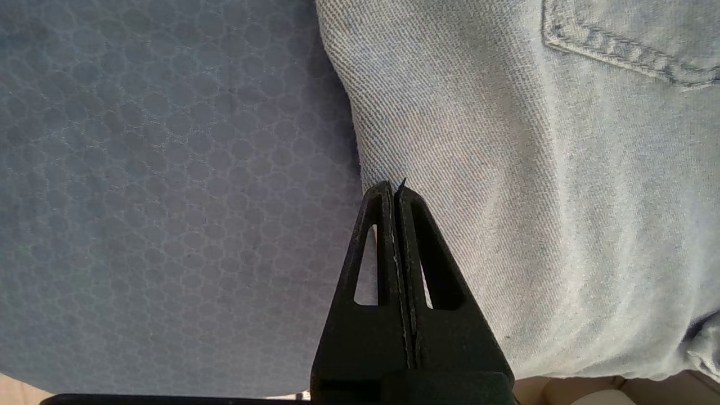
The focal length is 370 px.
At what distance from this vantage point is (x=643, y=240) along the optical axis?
19.7 cm

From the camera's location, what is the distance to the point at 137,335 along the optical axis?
0.500 feet

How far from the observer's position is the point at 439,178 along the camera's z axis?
5.60 inches

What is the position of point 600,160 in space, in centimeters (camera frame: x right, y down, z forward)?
(10.9, -2.2, 16.4)

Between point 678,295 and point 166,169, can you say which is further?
point 678,295

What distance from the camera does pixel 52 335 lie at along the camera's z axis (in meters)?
0.146

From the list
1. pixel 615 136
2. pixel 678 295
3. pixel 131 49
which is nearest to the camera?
pixel 131 49

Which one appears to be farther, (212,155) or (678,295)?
(678,295)

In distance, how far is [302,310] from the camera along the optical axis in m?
0.161

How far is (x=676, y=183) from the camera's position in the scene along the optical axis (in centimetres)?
18.2

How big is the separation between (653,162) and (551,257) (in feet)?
0.222

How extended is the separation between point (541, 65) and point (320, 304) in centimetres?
12.9

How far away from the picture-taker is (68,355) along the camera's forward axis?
6.00 inches

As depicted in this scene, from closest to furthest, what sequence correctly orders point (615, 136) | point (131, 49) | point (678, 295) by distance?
point (131, 49), point (615, 136), point (678, 295)

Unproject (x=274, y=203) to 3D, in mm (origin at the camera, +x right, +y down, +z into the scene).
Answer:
(-32, -2, 134)

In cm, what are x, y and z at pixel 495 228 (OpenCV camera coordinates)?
(6.1, 0.9, 16.4)

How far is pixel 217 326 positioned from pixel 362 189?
8.8 cm

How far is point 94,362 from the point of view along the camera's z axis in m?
0.157

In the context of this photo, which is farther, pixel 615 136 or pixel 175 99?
pixel 615 136

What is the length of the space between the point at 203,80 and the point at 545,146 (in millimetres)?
128

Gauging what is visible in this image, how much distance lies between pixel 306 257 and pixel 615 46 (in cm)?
14.6

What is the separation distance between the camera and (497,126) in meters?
0.140

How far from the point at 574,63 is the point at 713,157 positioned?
104mm
